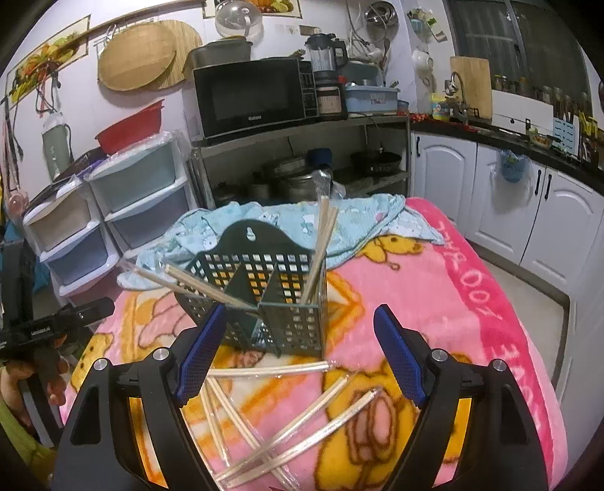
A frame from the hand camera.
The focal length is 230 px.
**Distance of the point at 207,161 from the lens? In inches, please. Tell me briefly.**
The z-distance from the camera to the point at 207,161 is 39.6in.

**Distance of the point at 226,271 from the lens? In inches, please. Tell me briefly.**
The z-distance from the camera to the point at 226,271 is 12.2in.

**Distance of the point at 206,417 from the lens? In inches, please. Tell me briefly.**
The z-distance from the camera to the point at 206,417 is 8.3in.

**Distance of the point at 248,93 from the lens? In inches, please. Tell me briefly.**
The z-distance from the camera to the point at 248,93 is 25.6in.

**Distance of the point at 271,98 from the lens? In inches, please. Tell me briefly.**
The z-distance from the camera to the point at 271,98 is 27.4in.

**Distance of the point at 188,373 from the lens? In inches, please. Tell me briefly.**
The z-distance from the camera to the point at 188,373 is 2.7in.

